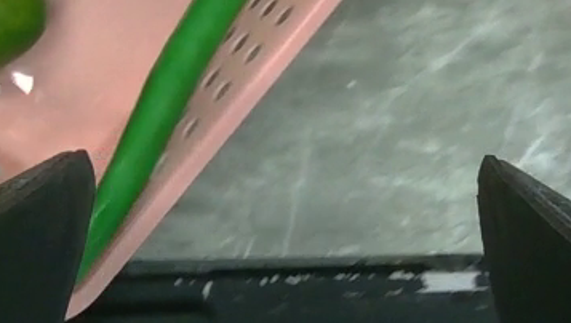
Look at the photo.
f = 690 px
(1) Compute the depth of point <235, 144> in camera coordinates.
a) 52.8 centimeters b) 29.4 centimeters
Solution: b)
(2) Which is closer to where the photo was taken from, point <106, 144> or point <402, 176>?
a) point <402, 176> b) point <106, 144>
Solution: b)
(3) Find the distance between point <368, 119> and the camera.
a) 87.7 centimeters b) 30.6 centimeters c) 51.8 centimeters
Solution: b)
(4) From where this photo was taken, how far away is point <191, 251>?
a) 30.4 centimeters b) 19.9 centimeters c) 46.4 centimeters d) 13.1 centimeters
Solution: a)
